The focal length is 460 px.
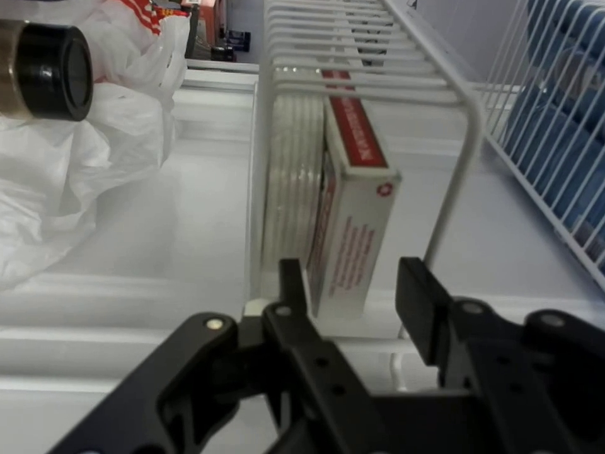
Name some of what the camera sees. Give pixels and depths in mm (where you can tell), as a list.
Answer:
- white plastic bag (14, 176): 211 mm
- white wire basket (469, 145)
- black lid (57, 72): 197 mm

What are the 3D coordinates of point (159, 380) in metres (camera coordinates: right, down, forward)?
(-0.030, 0.032, 0.095)

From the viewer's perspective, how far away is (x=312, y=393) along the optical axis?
87 millimetres

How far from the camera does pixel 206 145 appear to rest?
35.3 centimetres

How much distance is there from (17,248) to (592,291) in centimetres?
30.2

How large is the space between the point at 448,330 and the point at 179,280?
15.3 cm

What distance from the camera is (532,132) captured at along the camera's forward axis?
0.34 meters

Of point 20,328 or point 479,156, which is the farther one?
point 479,156

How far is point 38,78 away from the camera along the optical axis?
0.644 feet

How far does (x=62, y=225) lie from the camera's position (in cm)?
21.2

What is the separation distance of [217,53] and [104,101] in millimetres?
812

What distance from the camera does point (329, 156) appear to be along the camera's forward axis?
0.15 meters

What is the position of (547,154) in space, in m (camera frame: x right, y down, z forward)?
(0.164, -0.049, 0.325)

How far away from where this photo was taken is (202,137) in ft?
1.18

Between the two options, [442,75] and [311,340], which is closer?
[311,340]

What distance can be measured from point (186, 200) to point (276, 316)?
7.52 inches

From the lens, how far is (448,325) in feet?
0.42

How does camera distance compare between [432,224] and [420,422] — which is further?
[432,224]
